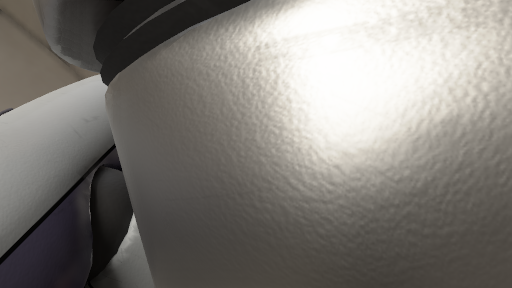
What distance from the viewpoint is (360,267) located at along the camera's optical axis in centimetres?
3.0

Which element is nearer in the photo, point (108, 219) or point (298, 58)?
point (298, 58)

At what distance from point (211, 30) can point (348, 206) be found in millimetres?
21

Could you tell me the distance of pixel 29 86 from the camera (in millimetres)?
2078

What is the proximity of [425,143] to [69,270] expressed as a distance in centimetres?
6.0

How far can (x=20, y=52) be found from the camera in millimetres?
2099

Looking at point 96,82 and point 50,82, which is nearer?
point 96,82

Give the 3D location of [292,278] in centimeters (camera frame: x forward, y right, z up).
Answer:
(3.3, 0.3, -1.1)

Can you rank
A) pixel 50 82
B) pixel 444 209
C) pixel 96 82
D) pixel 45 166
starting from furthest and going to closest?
pixel 50 82, pixel 96 82, pixel 45 166, pixel 444 209

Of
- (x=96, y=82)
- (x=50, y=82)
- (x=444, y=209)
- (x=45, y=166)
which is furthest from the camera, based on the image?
(x=50, y=82)

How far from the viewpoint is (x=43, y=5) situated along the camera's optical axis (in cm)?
4.6

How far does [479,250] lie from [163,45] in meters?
0.03

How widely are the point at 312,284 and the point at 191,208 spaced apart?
1.4 cm

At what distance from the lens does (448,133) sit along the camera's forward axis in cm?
2.8

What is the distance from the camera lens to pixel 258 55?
0.03 m

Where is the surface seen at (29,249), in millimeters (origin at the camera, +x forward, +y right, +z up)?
(59, -34, -16)

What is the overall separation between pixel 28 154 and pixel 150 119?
1.52 inches

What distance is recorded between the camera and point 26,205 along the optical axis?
0.201ft

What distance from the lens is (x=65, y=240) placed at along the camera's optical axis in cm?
6.5

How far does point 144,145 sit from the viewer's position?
1.74 inches

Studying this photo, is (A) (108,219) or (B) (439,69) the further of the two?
(A) (108,219)

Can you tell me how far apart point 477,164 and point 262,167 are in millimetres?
16

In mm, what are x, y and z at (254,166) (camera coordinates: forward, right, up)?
(33, 0, -2)
